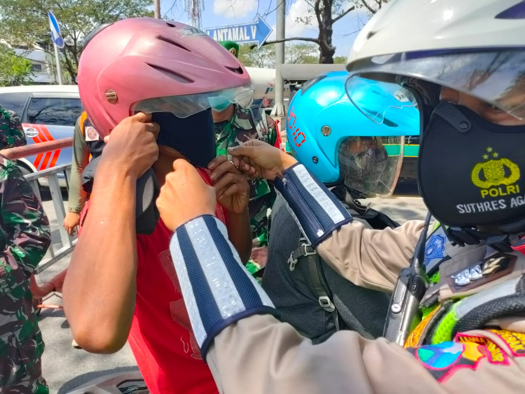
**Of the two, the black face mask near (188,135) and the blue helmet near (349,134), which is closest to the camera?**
the black face mask

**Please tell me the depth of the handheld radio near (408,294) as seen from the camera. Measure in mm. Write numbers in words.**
eight hundred thirty-one millimetres

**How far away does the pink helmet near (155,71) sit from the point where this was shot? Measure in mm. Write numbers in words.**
seven hundred ninety-seven millimetres

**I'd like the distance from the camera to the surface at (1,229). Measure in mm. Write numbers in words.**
one thousand one hundred forty millimetres

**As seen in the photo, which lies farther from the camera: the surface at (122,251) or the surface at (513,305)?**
the surface at (122,251)

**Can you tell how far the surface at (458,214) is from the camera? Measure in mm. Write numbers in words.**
seven hundred fourteen millimetres

